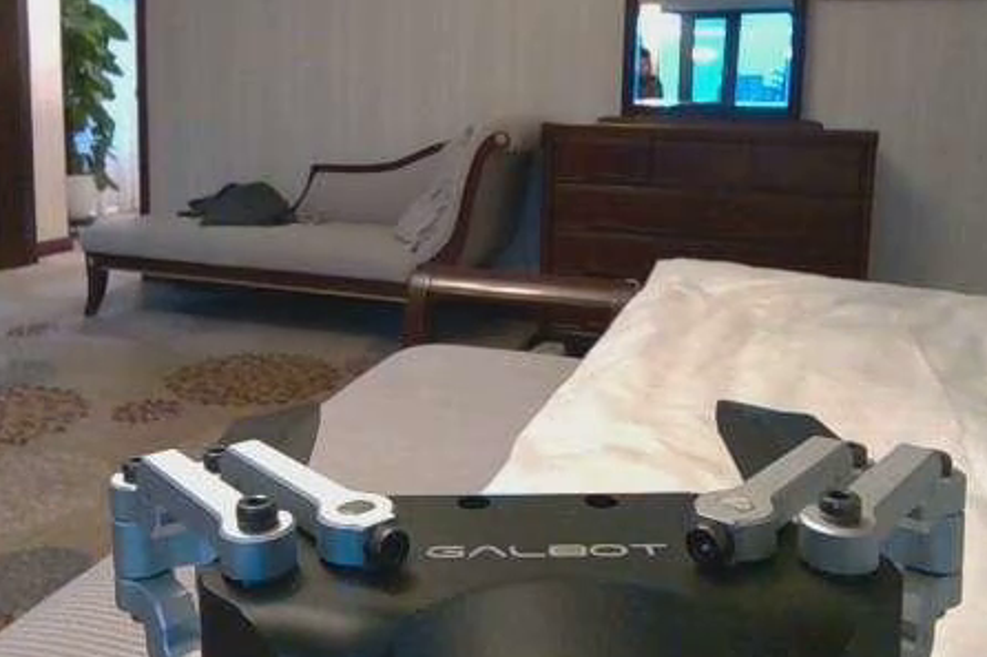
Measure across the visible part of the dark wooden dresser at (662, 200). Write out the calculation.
Actual size ≈ 111.0 cm
Edges: (543, 200), (870, 200)
Apparent size = 870 − 543 = 327 px
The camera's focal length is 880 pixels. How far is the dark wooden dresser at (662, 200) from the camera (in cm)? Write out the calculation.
Distance from the camera = focal length × actual size / apparent size = 880 × 111.0 / 327 = 298.7 cm
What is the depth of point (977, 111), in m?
3.18
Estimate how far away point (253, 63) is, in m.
4.01
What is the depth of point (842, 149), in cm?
288.7
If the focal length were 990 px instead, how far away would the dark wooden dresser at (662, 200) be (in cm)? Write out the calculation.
Distance from the camera = focal length × actual size / apparent size = 990 × 111.0 / 327 = 336.1 cm
